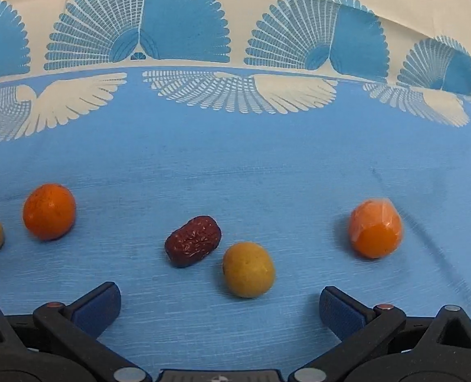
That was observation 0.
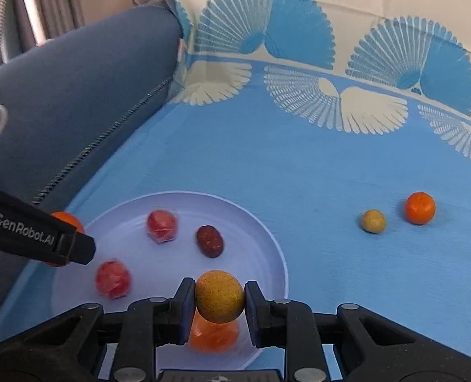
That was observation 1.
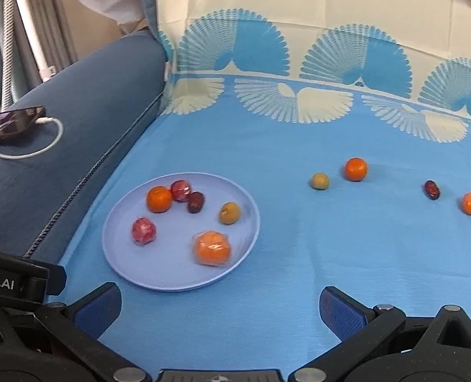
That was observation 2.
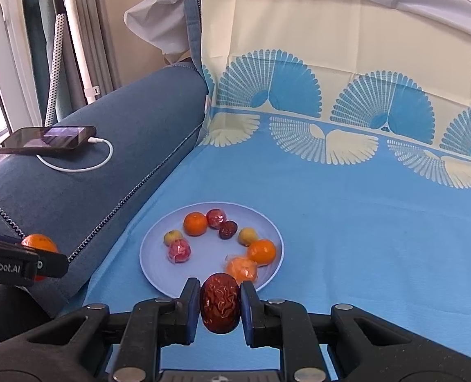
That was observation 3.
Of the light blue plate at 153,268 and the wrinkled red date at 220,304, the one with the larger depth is the light blue plate.
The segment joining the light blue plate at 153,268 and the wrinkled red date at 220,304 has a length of 0.315 m.
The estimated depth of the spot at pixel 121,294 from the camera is 0.372 m.
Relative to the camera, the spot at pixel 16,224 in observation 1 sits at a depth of 0.085 m.
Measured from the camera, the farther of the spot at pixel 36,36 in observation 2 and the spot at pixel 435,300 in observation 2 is the spot at pixel 36,36 in observation 2.
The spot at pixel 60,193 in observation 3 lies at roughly 0.364 m from the camera.
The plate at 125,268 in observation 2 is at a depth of 0.342 m.
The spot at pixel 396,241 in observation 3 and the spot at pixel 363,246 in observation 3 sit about 0.065 m from each other.
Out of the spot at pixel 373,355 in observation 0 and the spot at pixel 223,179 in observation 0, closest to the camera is the spot at pixel 373,355 in observation 0.
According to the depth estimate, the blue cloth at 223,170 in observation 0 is 0.239 m from the camera.
